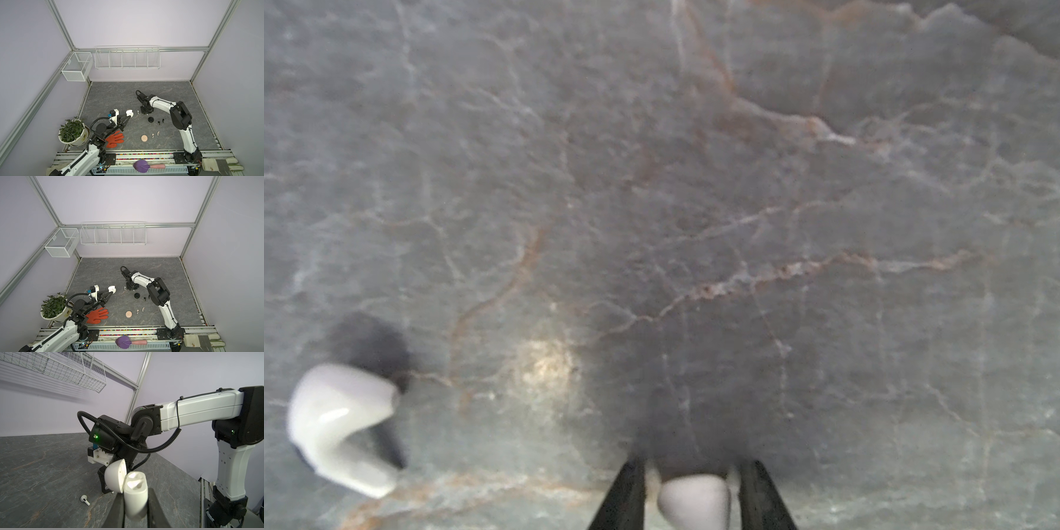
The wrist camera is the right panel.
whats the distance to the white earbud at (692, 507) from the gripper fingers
0.5 centimetres.
